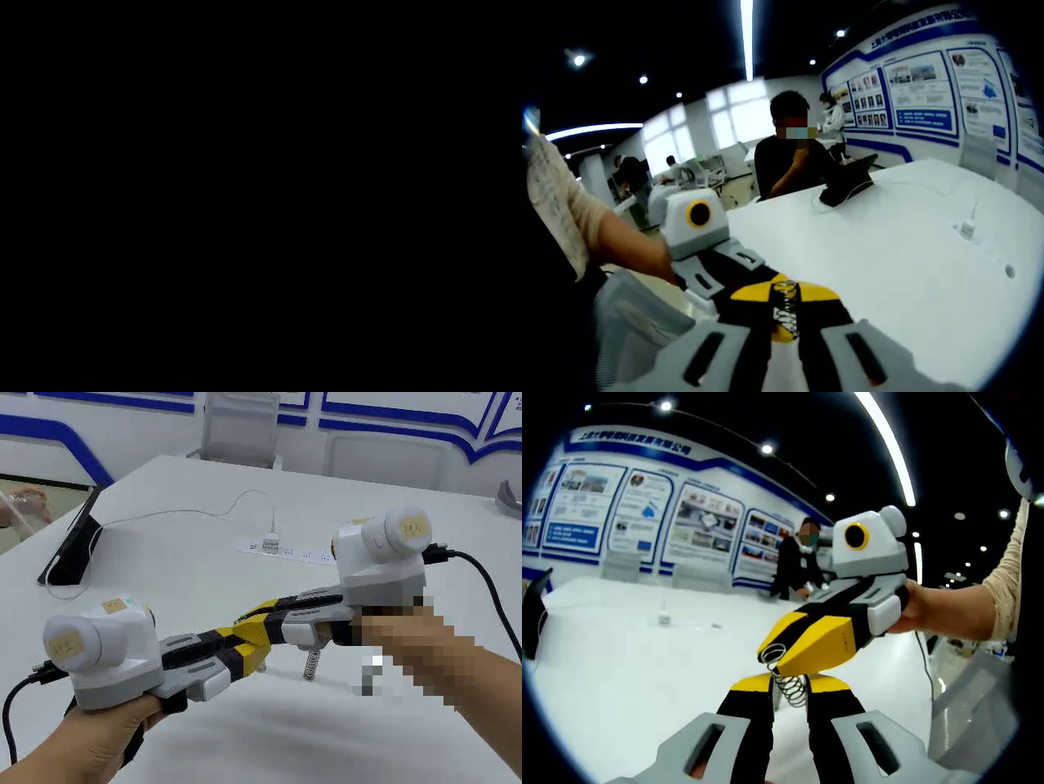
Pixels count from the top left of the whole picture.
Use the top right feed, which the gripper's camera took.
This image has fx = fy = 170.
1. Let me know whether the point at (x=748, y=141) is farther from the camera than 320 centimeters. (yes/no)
yes
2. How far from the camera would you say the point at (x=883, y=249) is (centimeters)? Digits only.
29.6
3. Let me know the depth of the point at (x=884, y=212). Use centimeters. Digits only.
41.1
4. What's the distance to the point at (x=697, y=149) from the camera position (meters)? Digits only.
4.103
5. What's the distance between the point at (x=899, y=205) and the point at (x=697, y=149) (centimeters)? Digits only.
482.2
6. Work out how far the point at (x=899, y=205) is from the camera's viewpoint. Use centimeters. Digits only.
41.5
